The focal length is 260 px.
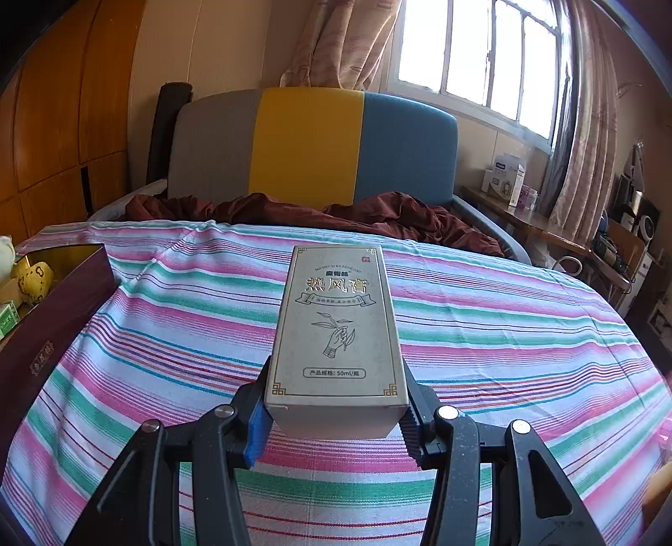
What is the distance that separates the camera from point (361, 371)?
0.295 feet

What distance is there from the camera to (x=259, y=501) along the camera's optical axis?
0.09 m

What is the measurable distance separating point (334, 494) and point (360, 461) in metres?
0.03

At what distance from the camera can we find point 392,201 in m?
0.54

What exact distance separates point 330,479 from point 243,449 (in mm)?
74

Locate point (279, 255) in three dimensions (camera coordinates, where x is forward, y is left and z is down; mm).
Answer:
(307, 66, -48)

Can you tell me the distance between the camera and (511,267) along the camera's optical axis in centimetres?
38.7

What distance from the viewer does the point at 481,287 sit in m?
0.31

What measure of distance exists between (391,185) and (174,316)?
0.82m

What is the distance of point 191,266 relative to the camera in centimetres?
26.6

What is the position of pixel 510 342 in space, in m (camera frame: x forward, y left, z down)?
(0.224, -0.186, 0.051)

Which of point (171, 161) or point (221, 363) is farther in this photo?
point (171, 161)

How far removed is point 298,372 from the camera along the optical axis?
90mm

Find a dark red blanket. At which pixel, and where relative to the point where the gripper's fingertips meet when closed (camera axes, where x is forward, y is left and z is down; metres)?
[378,214], offset (0.380, -0.090, -0.200)

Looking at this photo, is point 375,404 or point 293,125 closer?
point 375,404

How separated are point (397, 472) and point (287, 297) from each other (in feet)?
0.37

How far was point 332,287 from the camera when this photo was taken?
121mm

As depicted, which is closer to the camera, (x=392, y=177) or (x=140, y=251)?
(x=140, y=251)
